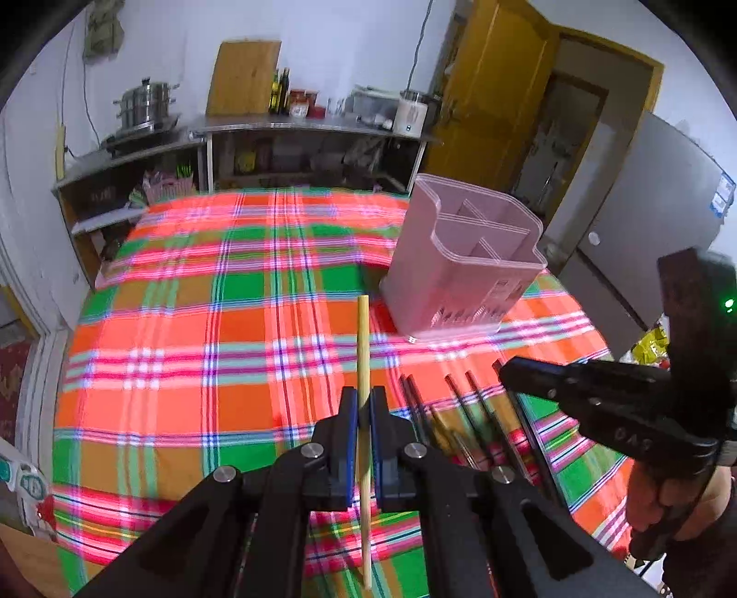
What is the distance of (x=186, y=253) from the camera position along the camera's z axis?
299 millimetres

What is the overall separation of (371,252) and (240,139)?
1277 millimetres

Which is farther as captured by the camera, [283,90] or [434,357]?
[283,90]

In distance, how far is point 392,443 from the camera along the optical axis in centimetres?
8.2

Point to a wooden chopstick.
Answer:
[363, 350]

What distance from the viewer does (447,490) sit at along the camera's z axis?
6.1 cm

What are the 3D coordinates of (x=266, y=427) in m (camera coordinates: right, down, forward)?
(-0.076, 0.081, 0.198)

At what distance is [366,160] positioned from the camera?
1486mm

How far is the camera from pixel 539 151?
2.669m

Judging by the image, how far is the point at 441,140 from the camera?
1296mm

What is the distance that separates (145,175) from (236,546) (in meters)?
1.334

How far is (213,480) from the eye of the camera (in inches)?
2.42

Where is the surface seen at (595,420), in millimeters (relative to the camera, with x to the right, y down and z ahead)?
(104, 45, 91)

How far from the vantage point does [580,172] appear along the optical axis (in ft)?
6.332

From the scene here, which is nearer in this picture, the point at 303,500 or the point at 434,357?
the point at 303,500

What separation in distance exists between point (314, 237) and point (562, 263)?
2755 mm

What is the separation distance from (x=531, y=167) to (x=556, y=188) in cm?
55.7

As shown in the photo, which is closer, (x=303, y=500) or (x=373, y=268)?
(x=303, y=500)
